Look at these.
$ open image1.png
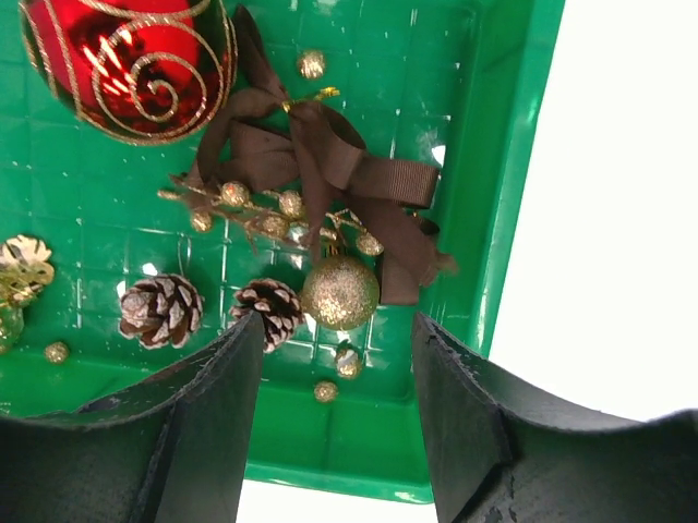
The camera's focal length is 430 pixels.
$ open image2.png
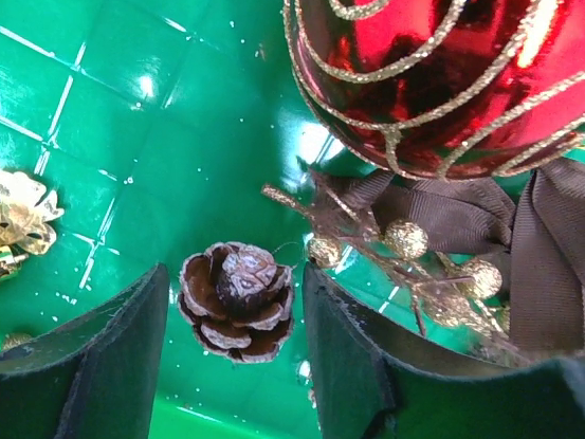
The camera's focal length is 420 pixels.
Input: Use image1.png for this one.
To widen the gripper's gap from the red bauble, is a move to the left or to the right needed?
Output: Right.
